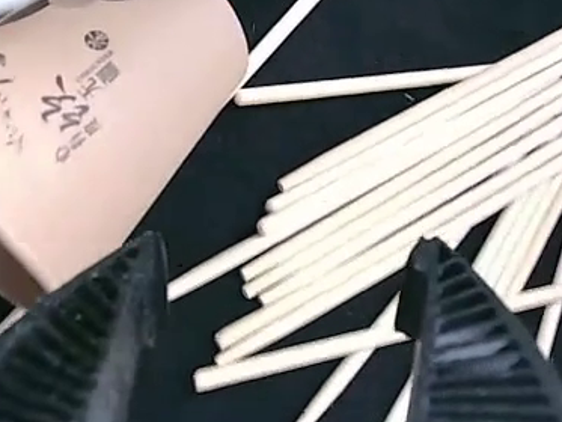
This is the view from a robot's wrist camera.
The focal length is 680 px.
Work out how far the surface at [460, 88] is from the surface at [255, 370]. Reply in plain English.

The distance is about 131 mm.

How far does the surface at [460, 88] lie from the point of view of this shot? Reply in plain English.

I'd estimate 267 mm.

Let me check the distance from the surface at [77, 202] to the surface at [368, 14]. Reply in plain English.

Looks like 148 mm.

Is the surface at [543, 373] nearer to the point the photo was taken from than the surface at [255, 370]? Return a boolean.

True

